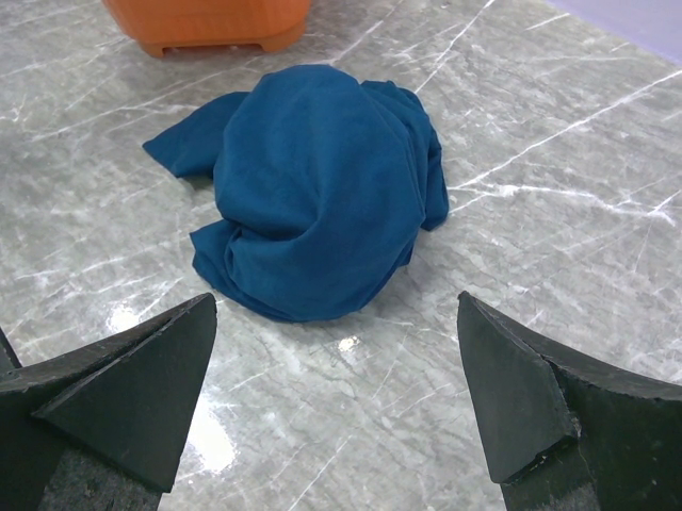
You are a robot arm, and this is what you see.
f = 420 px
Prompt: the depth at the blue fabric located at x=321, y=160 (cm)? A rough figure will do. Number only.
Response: 29

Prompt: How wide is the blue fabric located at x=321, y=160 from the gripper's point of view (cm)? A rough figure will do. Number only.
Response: 24

